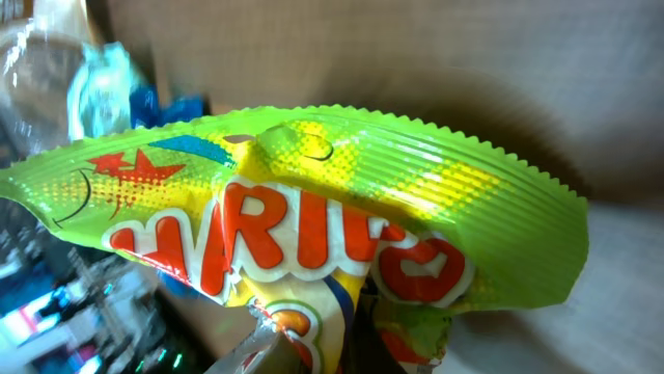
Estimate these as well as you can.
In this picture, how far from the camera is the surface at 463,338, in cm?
about 13.0 cm
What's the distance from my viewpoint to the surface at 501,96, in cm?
about 8.9 cm
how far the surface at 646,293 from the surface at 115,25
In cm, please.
about 33.6 cm
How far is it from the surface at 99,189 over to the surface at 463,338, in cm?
about 13.3 cm
